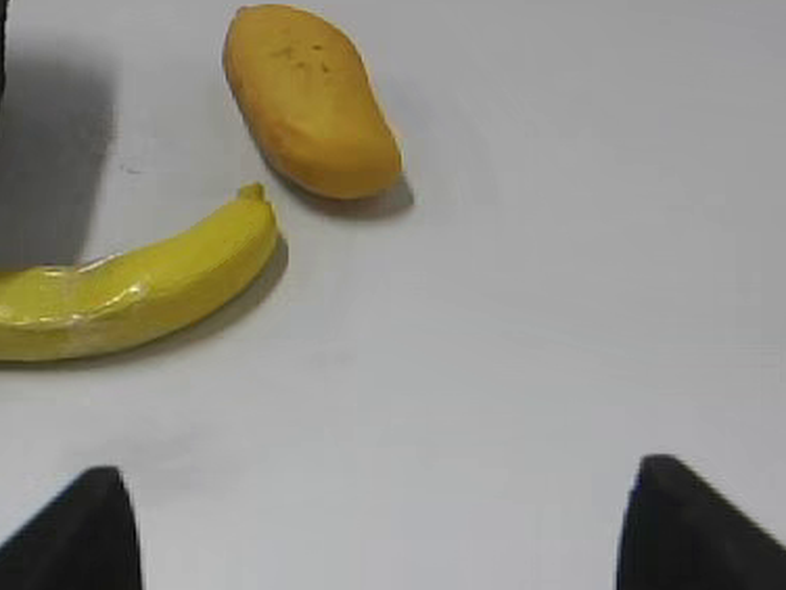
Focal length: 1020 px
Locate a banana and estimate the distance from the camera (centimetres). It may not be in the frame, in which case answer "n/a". (57, 289), 38.9 centimetres
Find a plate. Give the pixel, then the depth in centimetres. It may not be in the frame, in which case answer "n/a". n/a
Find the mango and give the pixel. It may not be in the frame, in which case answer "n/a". (310, 103)
